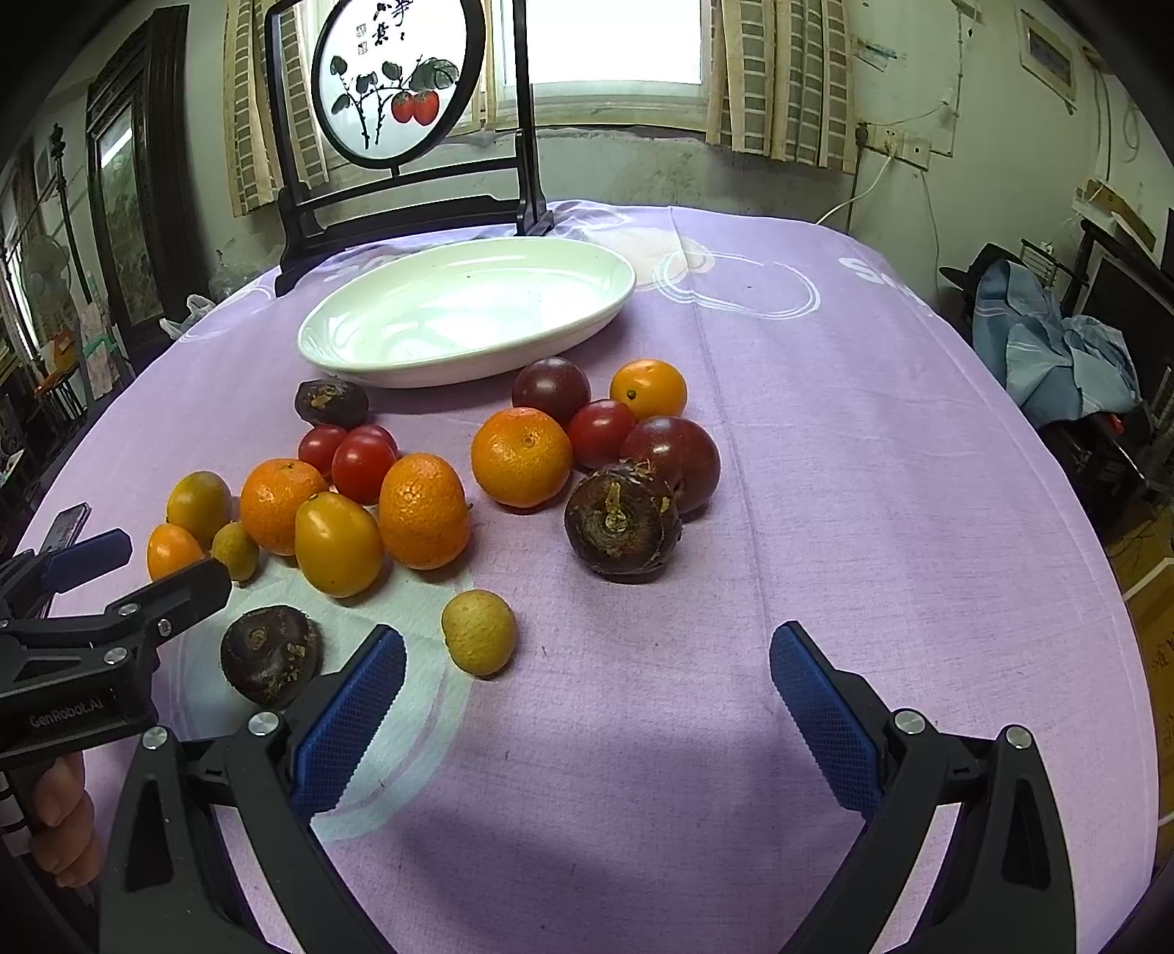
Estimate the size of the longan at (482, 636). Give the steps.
Actual size ~ 2.9 cm
Edge pixels: (467, 590), (495, 674)
Apparent size = sqrt((495 - 467)**2 + (674 - 590)**2) = 89 px
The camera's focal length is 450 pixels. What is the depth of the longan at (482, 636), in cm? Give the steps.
Distance from the camera = focal length * actual size / apparent size = 450 * 2.9 / 89 = 14.7 cm
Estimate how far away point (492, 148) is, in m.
0.850
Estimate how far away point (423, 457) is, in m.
0.164
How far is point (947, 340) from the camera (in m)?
0.305
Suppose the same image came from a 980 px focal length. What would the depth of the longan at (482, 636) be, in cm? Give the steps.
Distance from the camera = focal length * actual size / apparent size = 980 * 2.9 / 89 = 31.9 cm
